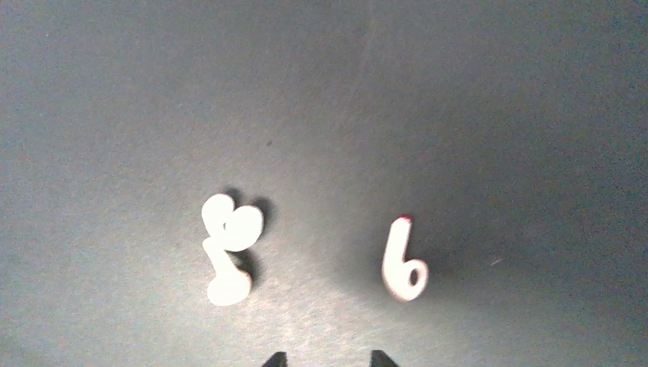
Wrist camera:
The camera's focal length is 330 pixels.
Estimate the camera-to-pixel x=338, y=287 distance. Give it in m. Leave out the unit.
0.144
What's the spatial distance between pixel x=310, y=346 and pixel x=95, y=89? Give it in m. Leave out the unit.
0.167
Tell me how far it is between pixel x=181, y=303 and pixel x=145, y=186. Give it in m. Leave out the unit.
0.061
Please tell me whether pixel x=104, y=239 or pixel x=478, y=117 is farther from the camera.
pixel x=104, y=239
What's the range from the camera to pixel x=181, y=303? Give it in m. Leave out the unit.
0.160
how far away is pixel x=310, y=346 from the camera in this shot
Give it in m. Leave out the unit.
0.147
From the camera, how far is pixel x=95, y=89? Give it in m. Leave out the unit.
0.170
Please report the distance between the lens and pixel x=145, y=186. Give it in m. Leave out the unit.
0.164
